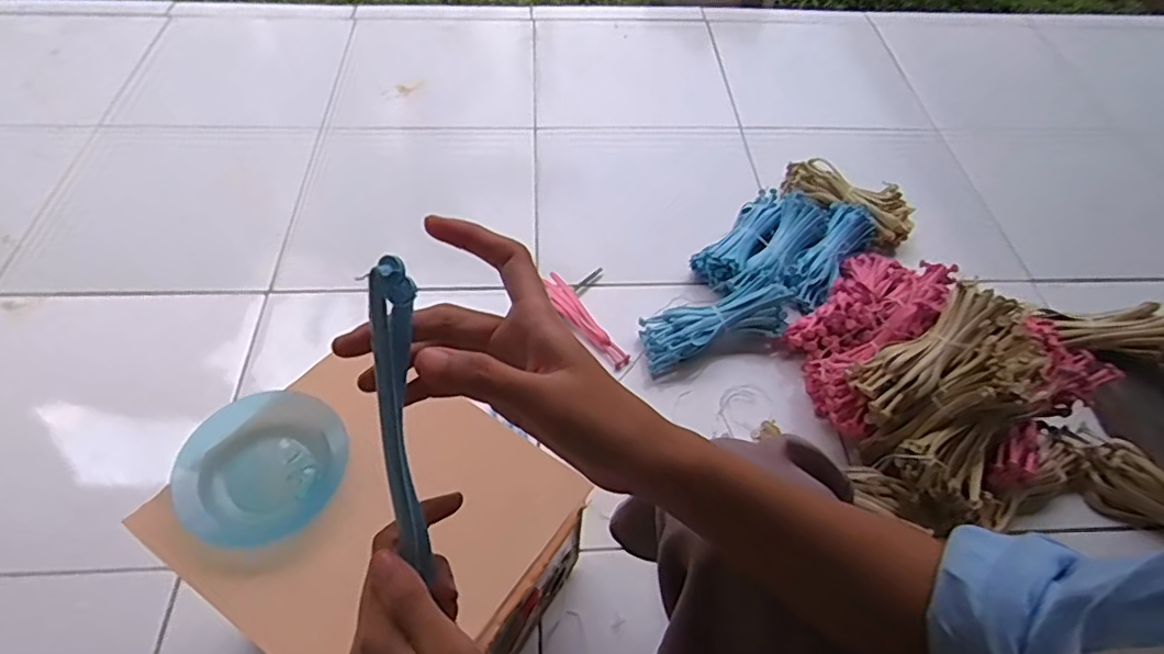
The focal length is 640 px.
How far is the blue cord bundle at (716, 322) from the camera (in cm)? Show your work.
Edges: (642, 349), (793, 298)
Physical size ≈ 22.3 cm
Size in the image = sqrt((793 - 642)^2 + (349 - 298)^2) = 159 px
Depth = focal length * physical size / size in the image = 640 * 22.3 / 159 = 89.8 cm
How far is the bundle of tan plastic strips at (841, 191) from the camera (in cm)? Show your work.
Edges: (787, 165), (910, 233)
Physical size ≈ 23.6 cm
Size in the image = sqrt((910 - 787)^2 + (233 - 165)^2) = 141 px
Depth = focal length * physical size / size in the image = 640 * 23.6 / 141 = 107.1 cm
